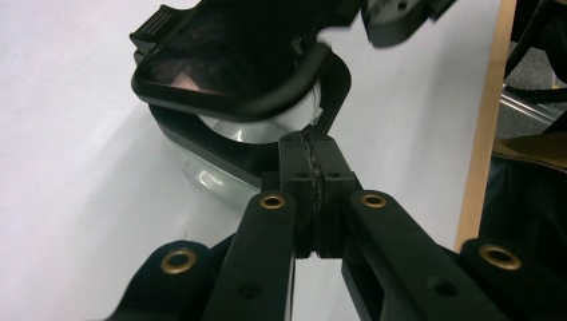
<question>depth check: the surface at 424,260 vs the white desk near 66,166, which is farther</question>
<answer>The white desk near 66,166 sits farther back.</answer>
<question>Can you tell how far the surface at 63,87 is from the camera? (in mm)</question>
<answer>It's roughly 204 millimetres from the lens.</answer>
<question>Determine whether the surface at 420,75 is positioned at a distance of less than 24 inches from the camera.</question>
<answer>yes</answer>
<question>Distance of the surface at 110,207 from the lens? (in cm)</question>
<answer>I'd estimate 17.7 centimetres.</answer>
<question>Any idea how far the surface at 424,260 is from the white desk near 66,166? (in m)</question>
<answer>Estimated: 0.209 metres.</answer>
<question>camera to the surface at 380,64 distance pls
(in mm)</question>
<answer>Its depth is about 255 millimetres.</answer>
